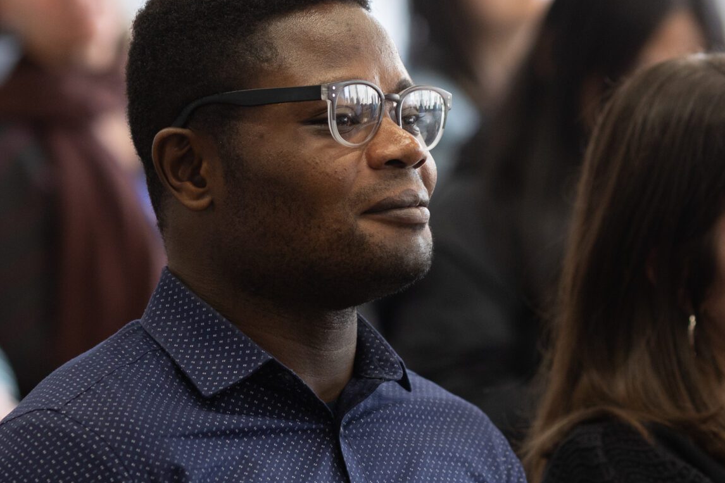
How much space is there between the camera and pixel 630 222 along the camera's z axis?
3.56 metres

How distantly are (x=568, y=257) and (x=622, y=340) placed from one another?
0.15 metres

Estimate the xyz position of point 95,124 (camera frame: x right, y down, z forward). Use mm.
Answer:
(-568, -250, 7376)

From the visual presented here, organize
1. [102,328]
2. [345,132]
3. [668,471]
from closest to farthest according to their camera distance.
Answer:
[345,132] → [668,471] → [102,328]

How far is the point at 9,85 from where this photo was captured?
23.7ft

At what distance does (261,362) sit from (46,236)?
441cm

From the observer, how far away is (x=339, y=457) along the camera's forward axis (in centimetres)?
276

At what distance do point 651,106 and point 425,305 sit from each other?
1.97m

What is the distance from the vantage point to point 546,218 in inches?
217

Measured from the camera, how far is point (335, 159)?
2.68 m

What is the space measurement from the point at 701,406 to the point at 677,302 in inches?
5.3

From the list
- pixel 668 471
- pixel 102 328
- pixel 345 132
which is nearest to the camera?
pixel 345 132

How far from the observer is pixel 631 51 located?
555cm

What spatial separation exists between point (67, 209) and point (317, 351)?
4.22 metres

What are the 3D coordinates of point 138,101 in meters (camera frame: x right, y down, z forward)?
(-0.19, -0.12, 2.87)

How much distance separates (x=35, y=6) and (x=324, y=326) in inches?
176

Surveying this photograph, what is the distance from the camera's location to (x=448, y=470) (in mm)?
2901

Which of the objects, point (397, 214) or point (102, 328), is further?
point (102, 328)

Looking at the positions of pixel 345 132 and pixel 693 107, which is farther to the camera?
pixel 693 107

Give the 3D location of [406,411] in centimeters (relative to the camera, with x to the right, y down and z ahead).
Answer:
(4, 15, 296)

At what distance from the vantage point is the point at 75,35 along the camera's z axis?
725 centimetres

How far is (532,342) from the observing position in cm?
545
